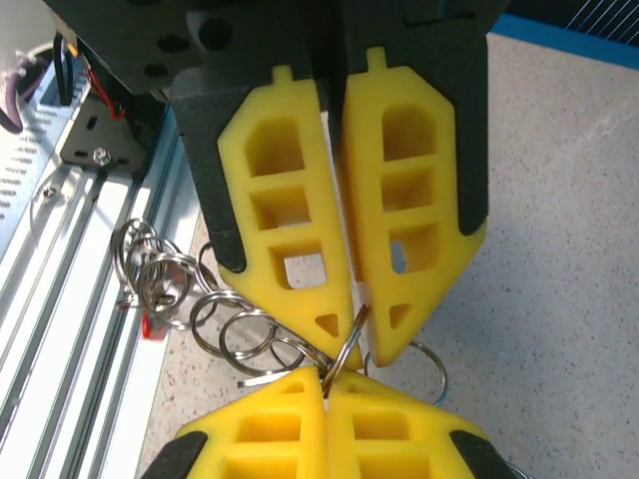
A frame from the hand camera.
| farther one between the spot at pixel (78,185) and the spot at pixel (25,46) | the spot at pixel (25,46) |
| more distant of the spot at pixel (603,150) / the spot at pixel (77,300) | the spot at pixel (603,150) |
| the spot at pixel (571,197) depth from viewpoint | 44.6 cm |
